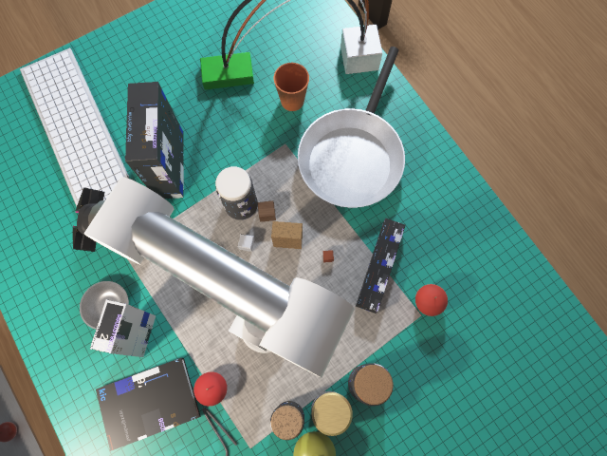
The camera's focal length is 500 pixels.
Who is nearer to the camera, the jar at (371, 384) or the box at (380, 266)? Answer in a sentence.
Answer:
From the camera's viewpoint, the closer of the jar at (371, 384) and the box at (380, 266) is the jar.
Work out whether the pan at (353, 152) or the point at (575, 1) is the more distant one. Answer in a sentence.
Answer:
Comparing how far the pan at (353, 152) and the point at (575, 1) are from the camera, the farther is the point at (575, 1).
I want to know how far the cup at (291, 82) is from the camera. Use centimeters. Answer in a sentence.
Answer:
From where the picture was taken, the cup at (291, 82) is about 119.0 centimetres away.
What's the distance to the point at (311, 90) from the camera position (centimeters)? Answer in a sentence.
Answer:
The distance between the camera and the point at (311, 90) comes out to 122.4 centimetres.
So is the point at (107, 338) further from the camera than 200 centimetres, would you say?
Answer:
No.
